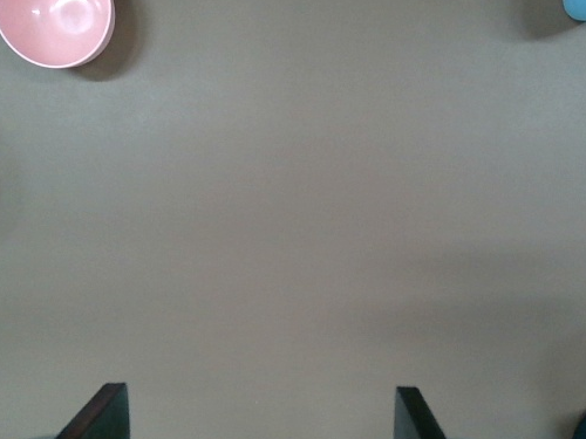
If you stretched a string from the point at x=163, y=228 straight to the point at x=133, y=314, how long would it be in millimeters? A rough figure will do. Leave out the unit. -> 129
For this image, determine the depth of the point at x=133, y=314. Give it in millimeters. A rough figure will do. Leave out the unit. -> 619
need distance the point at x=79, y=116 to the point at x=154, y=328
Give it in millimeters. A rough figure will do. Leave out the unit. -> 296
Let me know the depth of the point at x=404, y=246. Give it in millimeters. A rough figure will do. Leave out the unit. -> 598
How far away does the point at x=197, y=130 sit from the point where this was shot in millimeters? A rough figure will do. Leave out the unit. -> 580
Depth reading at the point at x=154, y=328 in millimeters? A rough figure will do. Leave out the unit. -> 621
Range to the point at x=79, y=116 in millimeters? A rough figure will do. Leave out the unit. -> 581
